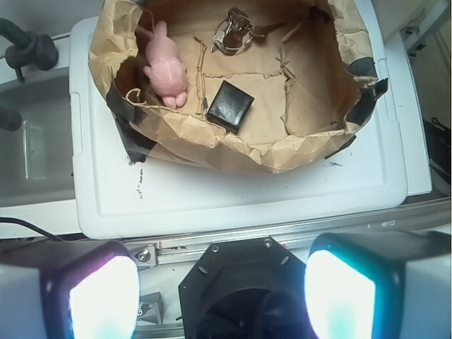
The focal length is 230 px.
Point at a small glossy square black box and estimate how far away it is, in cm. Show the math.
Pixel: (229, 106)
Edge pixels: (214, 99), (245, 115)
Size in pixels = √((245 − 214)² + (115 − 99)²) = 35 px
Actual size ≈ 4.1 cm
Distance from the camera = focal length × actual size ÷ size in pixels = 230 × 4.1 ÷ 35 = 26.9 cm
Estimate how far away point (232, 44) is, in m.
0.293
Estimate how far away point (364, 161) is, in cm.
28.3
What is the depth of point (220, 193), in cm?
28.8
